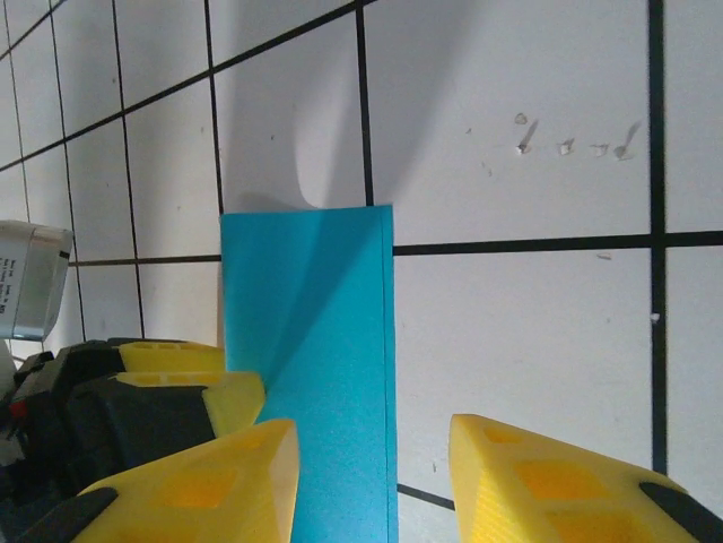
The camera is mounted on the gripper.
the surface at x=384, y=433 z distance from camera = 0.190 metres
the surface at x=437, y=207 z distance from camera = 0.166 metres
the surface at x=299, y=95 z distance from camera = 0.202 metres
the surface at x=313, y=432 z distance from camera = 0.212 metres
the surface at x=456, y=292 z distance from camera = 0.165 metres
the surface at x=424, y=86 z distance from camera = 0.165 metres
